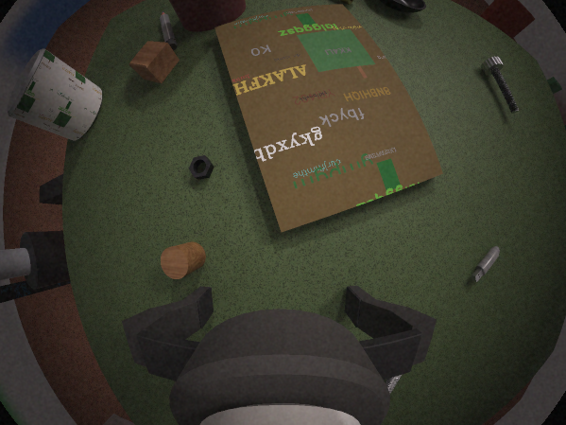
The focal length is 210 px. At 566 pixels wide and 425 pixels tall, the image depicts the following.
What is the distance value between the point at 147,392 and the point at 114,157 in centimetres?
27.3

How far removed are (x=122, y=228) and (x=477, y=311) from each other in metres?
0.383

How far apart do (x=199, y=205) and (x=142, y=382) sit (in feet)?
0.757

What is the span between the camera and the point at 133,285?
0.501ft

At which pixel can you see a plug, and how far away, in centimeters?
[486, 263], 13.7 centimeters

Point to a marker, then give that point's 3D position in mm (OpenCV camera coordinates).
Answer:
[167, 30], at (-129, -205, 148)

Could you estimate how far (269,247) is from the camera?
0.498 ft

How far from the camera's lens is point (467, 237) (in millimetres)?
149

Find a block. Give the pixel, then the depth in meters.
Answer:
[154,61], 0.129 meters

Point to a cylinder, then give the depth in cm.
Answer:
(182,259), 12.1 cm

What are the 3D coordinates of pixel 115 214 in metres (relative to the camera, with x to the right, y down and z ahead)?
(-0.158, 0.002, 0.155)

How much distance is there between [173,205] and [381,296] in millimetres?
184

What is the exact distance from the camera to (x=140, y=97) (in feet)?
0.517

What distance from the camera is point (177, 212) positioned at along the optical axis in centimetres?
15.4

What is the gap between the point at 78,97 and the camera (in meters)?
0.119

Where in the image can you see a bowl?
(395, 5)

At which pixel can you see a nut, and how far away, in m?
[196, 166], 0.151 m

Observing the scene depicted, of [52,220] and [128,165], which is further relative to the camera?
[52,220]

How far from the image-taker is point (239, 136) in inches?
6.08

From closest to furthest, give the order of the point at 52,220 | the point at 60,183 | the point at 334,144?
the point at 334,144
the point at 60,183
the point at 52,220

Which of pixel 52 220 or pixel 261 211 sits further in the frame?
pixel 52 220

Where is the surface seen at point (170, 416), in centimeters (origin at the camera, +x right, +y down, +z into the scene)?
(-14.1, 25.8, 14.8)

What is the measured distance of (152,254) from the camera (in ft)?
0.502
